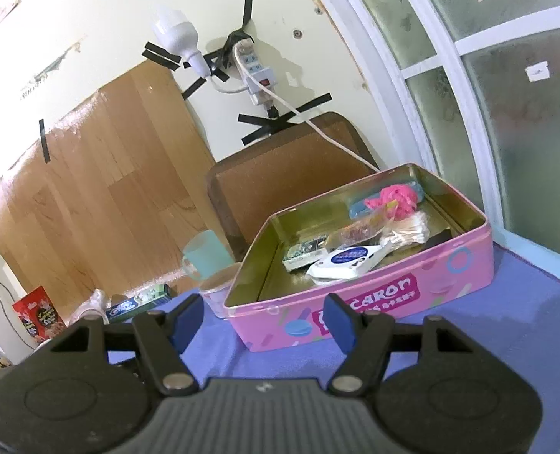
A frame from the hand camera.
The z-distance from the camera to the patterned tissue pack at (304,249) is 44 cm.
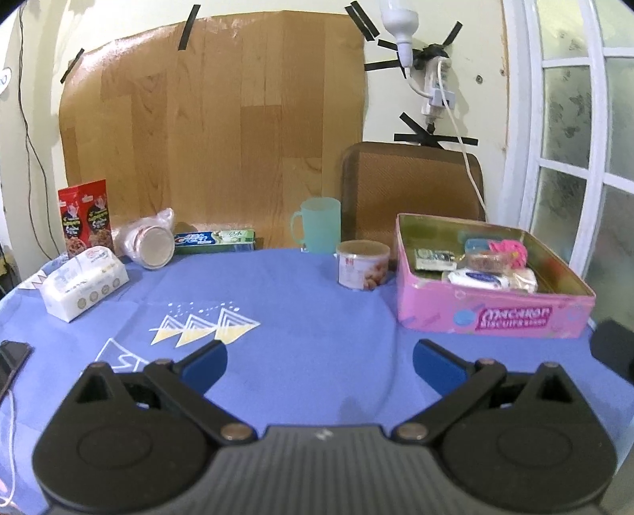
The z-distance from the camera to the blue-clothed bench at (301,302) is 40 cm.
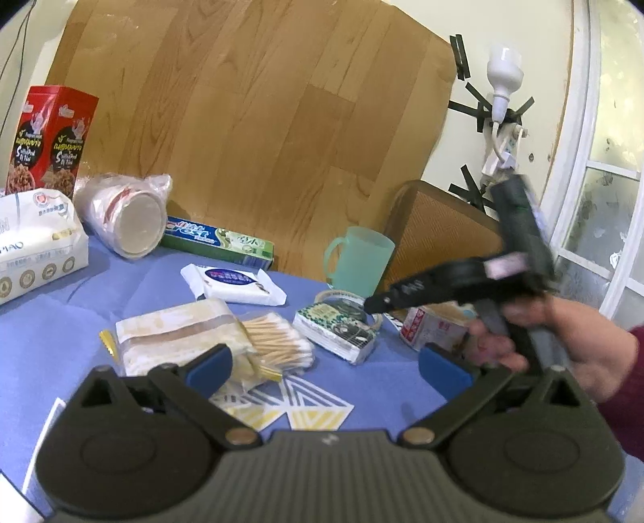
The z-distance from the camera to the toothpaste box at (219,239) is 40 cm.
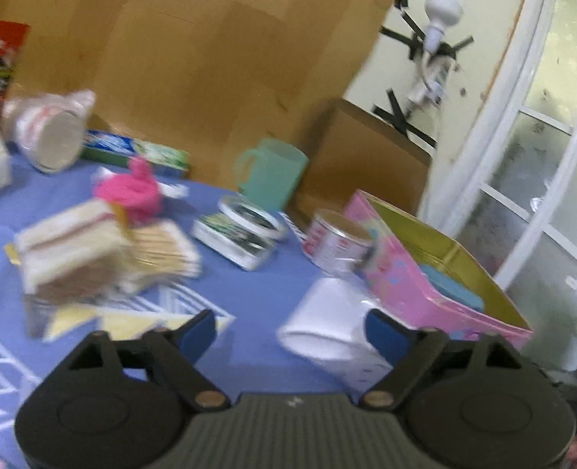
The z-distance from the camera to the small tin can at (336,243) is 32 cm.
